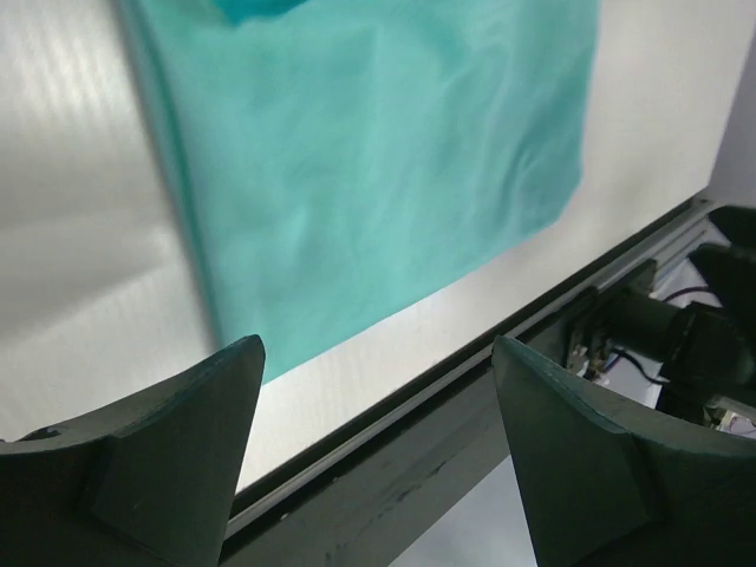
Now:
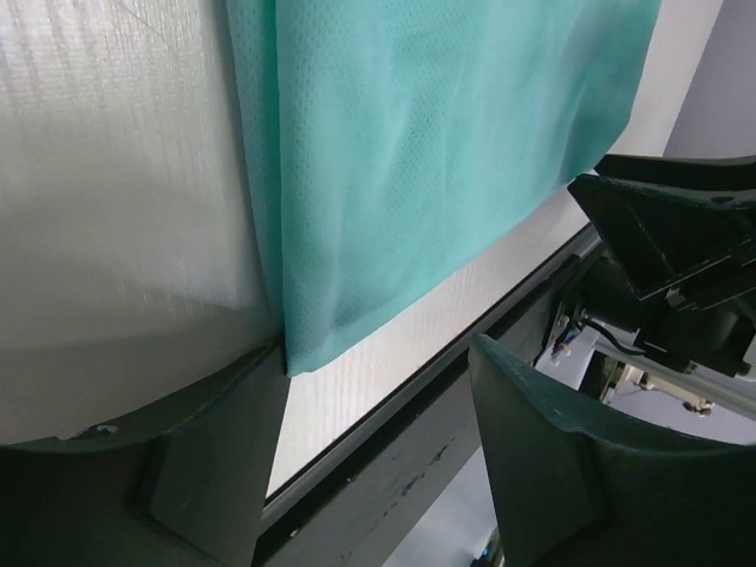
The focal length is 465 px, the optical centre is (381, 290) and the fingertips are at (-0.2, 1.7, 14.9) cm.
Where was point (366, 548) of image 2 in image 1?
[366, 545]
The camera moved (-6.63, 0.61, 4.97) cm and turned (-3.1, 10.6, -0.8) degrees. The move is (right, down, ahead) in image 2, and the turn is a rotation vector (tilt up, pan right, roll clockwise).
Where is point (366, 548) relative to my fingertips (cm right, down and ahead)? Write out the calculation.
In image 1: (366, 545)
Lens distortion: small
Corrected for the turn = (366, 545) rotated by (3.1, -10.6, 0.8) degrees = (277, 518)
Shift in x = 277 - 366 = -89 px
Pixels from centre = 277 - 381 = -104 px
Depth = (focal length * move right - pixels from centre * move ahead) / shift = (465 * (-6.63) - (-104) * 4.97) / (-89) = (-3082.95 - (-516.88)) / (-89) = -2566.07 / (-89) = 28.8 cm
Right of the camera = (x - centre x) * depth / focal length = (366 - 381) * 28.8 / 465 = -0.9 cm
Down from the camera = (y - centre y) * depth / focal length = (548 - 290) * 28.8 / 465 = 16.0 cm
From the fingertips = (right, down, depth) - fingertips = (-0.9, 16.0, 28.8) - (-0.2, 1.7, 14.9) = (-0.7, 14.3, 13.9) cm
Between the fingers? no
